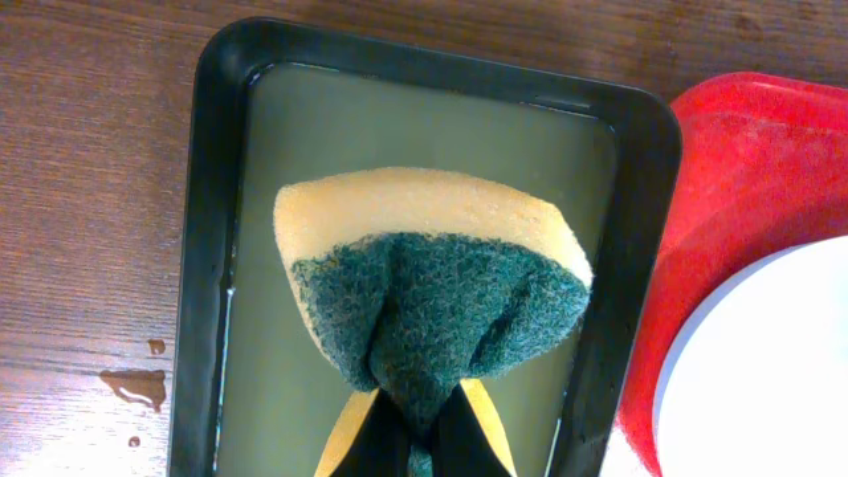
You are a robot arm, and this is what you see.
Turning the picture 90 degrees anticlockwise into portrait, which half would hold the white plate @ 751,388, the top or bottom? Top
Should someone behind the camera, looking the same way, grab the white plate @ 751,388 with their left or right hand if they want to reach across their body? Left
